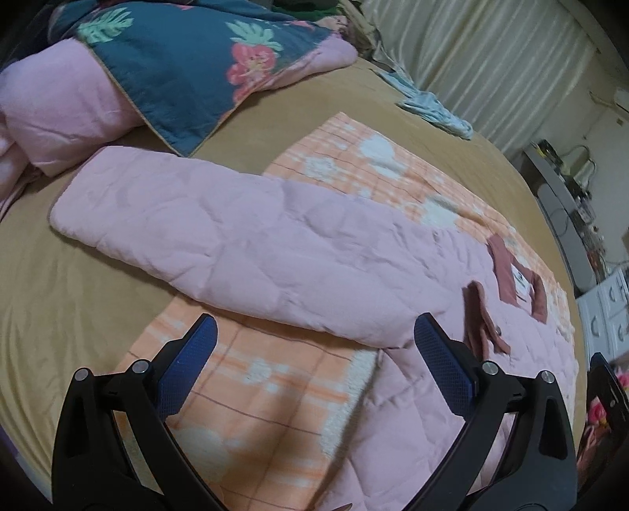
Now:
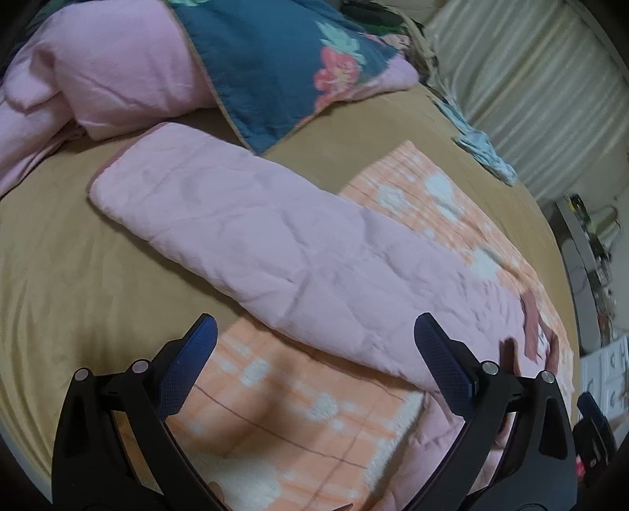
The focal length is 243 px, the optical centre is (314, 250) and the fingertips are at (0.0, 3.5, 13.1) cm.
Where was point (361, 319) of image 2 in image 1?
[274, 278]
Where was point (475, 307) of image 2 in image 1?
[420, 254]
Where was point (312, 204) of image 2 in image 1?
[229, 187]
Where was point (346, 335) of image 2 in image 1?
[259, 294]
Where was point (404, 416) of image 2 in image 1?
[355, 377]
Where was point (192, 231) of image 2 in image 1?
[123, 229]
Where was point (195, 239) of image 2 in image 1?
[126, 235]
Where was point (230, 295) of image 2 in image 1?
[160, 276]
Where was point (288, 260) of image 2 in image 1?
[205, 238]
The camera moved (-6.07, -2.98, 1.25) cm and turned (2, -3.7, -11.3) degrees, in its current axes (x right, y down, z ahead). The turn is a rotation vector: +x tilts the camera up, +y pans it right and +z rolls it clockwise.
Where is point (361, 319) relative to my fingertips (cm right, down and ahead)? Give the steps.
Match in image 1: (274, 278)
Lens distortion: small
With the camera's turn undone = (274, 278) rotated by (-2, 3.7, 11.3) degrees = (284, 279)
Shift in x = 284 - 361 = -77 px
Pixels from centre = 284 - 314 = -30 px
Depth = (focal length * move right - pixels from centre * move ahead) / shift = (243 * (-6.07) - (-30) * 1.25) / (-77) = (-1475.01 - (-37.5)) / (-77) = -1437.51 / (-77) = 18.7 cm
Right of the camera: about 3.8 cm
Down from the camera: about 5.5 cm
Offset = (right, down, depth) - fingertips = (3.8, 5.5, 18.7) - (0.0, 3.5, 13.1) = (3.8, 2.0, 5.6) cm
Between the fingers? no
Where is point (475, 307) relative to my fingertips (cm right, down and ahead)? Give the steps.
Match in image 1: (420, 254)
Lens distortion: too large to triangulate
Depth by eye: about 24.7 cm
Right of the camera: about 20.0 cm
Down from the camera: about 7.0 cm
Offset = (right, down, depth) - fingertips = (20.0, 7.0, 24.7) - (0.0, 3.5, 13.1) = (20.0, 3.5, 11.6) cm
Between the fingers? no
